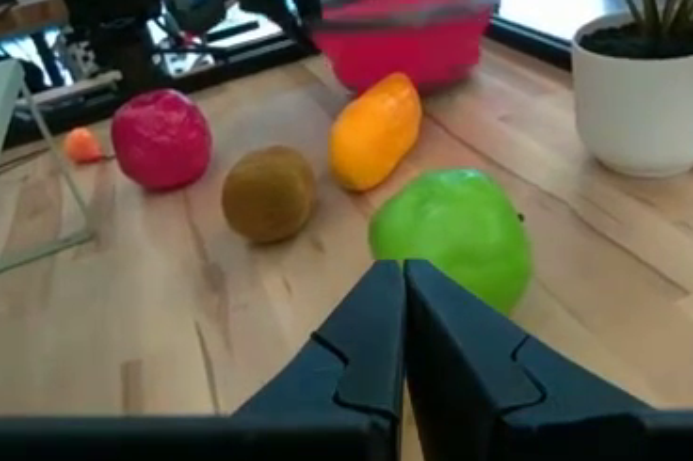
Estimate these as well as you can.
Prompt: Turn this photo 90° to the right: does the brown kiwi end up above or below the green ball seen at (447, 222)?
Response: above

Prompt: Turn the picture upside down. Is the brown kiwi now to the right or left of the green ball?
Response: right

